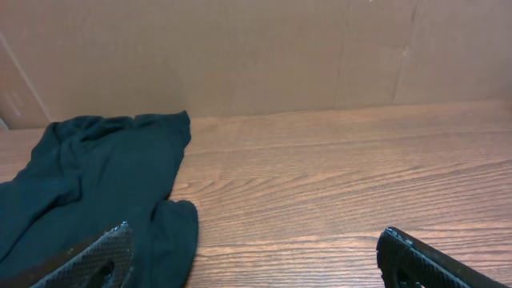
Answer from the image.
<question>Ignoring left-right and up-down, how far ahead of the fingers along the tool axis is the large black garment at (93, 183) in cm? Just the number.</question>
<answer>23.3</answer>
<question>lateral offset of the large black garment from the end effector's fingertips. (in cm)</question>
<answer>left 23.2</answer>
